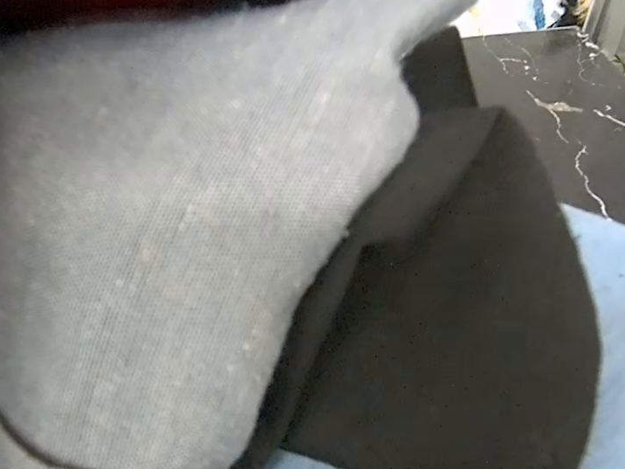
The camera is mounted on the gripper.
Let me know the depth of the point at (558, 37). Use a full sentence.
The range from the camera to the point at (558, 37) is 43.5 centimetres.
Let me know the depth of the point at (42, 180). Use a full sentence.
The range from the camera to the point at (42, 180) is 8.1 centimetres.
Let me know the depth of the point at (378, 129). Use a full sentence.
The range from the camera to the point at (378, 129) is 9.3 centimetres.
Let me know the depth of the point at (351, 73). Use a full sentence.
The range from the camera to the point at (351, 73) is 9.5 centimetres.
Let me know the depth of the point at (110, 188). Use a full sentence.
The range from the camera to the point at (110, 188) is 8.2 centimetres.
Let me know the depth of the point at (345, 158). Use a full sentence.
The range from the camera to the point at (345, 158) is 9.0 centimetres.
